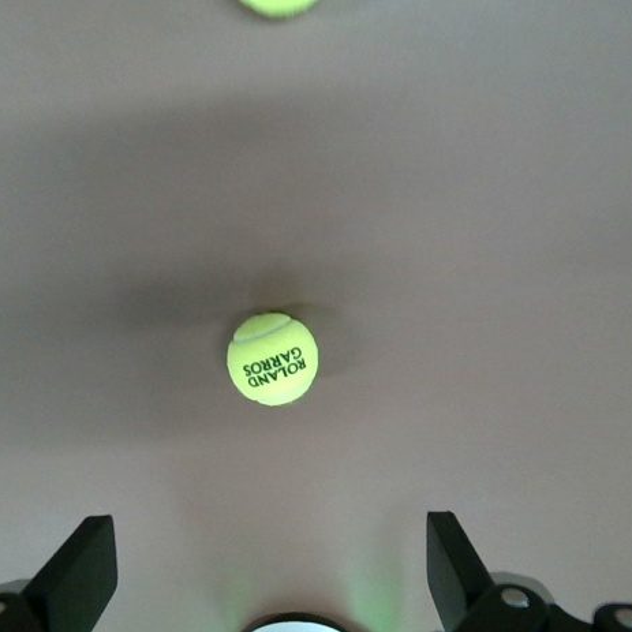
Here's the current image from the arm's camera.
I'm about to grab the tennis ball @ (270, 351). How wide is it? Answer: To grasp the tennis ball @ (270, 351), the gripper must open about 6.5 cm.
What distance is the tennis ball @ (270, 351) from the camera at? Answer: The tennis ball @ (270, 351) appears at a camera distance of 36.3 cm.
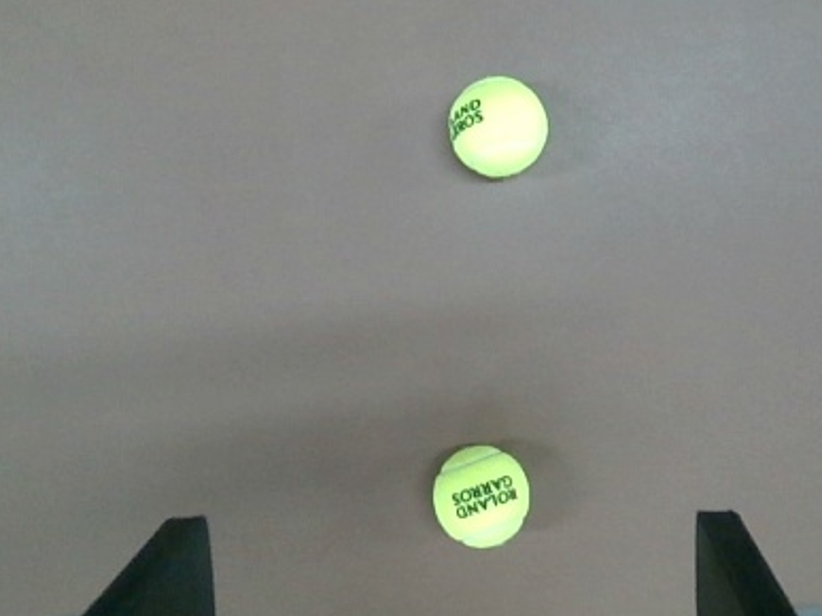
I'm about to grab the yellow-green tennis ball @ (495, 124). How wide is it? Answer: To grasp the yellow-green tennis ball @ (495, 124), the gripper must open about 6.7 cm.
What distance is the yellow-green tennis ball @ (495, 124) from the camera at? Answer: The yellow-green tennis ball @ (495, 124) appears at a camera distance of 53.6 cm.
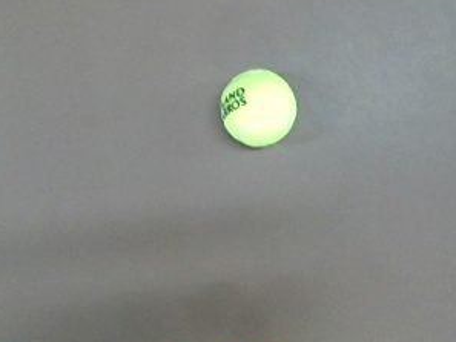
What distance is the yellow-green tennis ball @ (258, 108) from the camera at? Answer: The yellow-green tennis ball @ (258, 108) appears at a camera distance of 50.2 cm.
